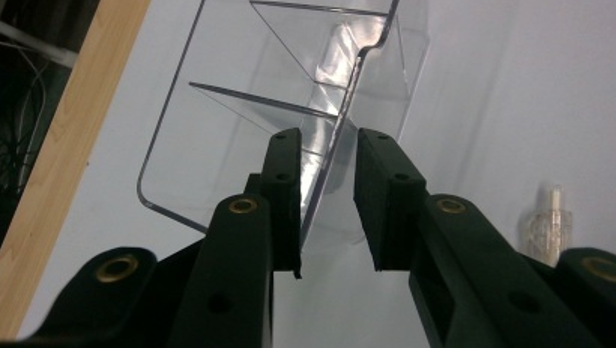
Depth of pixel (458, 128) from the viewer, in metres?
0.171 m

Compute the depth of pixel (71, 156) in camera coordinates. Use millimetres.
309 mm

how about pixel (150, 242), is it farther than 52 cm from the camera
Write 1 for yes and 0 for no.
0

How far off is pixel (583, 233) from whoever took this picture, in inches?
5.7 in

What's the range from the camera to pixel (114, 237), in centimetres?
25.0 cm

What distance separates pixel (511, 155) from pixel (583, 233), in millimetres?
45 mm

